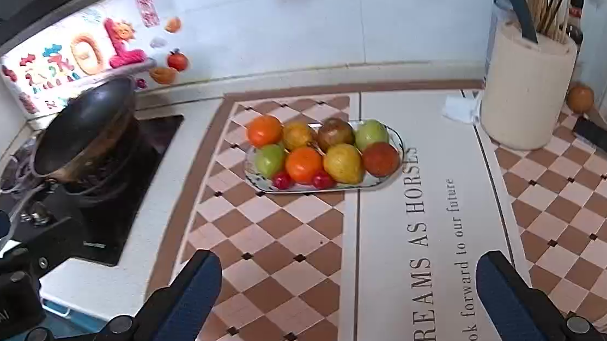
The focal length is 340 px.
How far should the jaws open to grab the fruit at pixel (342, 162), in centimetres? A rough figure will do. I'd estimate 6 cm.
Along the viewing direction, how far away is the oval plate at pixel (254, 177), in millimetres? The oval plate at pixel (254, 177) sits about 563 mm away.
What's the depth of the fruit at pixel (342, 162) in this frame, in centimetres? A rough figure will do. Depth: 52 cm.
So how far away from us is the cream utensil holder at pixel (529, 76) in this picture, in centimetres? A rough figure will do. 47 cm, roughly.
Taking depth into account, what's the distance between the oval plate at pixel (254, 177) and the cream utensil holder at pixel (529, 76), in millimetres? Looks like 488 mm.
